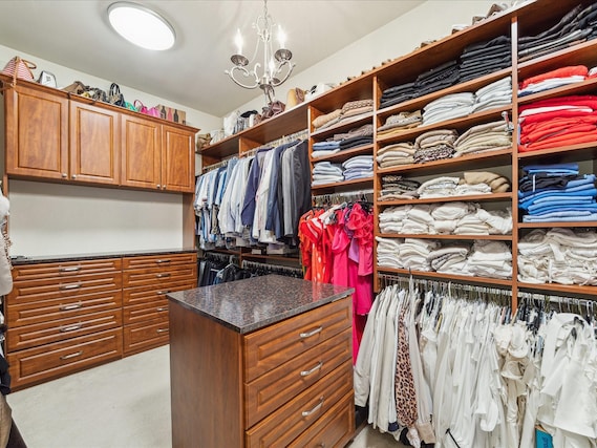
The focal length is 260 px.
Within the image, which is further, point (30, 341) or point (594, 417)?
point (30, 341)

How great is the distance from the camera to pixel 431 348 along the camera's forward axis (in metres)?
1.43

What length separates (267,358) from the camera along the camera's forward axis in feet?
3.36

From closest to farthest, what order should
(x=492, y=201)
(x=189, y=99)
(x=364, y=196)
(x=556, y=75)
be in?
(x=556, y=75) < (x=492, y=201) < (x=364, y=196) < (x=189, y=99)

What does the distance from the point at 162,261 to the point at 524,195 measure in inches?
122

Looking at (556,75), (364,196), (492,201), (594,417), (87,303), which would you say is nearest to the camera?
(594,417)

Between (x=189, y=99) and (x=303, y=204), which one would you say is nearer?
(x=303, y=204)

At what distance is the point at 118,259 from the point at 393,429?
2669 mm

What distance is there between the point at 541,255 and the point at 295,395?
135cm

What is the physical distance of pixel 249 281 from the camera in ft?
5.49

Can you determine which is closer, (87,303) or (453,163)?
(453,163)

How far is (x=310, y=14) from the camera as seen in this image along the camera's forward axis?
201cm

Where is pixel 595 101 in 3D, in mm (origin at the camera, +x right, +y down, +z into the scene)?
(1359, -560, 1135)

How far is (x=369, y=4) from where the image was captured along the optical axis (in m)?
1.91

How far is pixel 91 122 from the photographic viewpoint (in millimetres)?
2625

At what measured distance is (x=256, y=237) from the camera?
2.45 m

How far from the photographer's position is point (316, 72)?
8.73ft

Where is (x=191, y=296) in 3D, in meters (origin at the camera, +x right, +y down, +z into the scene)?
(-0.52, 0.36, 1.33)

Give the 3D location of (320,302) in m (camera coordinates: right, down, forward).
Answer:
(0.11, 0.37, 1.23)

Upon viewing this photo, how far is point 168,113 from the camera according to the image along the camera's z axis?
10.5 ft

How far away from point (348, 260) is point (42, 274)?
2509 millimetres

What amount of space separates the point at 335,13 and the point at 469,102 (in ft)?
4.17

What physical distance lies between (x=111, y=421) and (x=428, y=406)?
198cm
